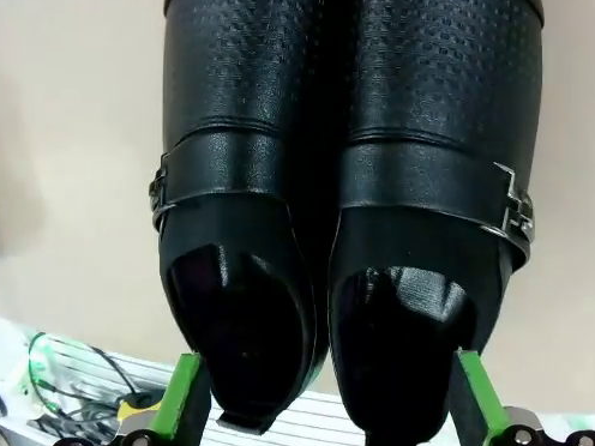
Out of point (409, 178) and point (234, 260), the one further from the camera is point (234, 260).
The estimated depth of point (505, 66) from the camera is 13 cm.
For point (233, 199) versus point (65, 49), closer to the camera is point (233, 199).
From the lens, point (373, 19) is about 14 cm away.
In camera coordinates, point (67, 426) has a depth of 68 cm.
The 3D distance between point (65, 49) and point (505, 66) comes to 24 cm.
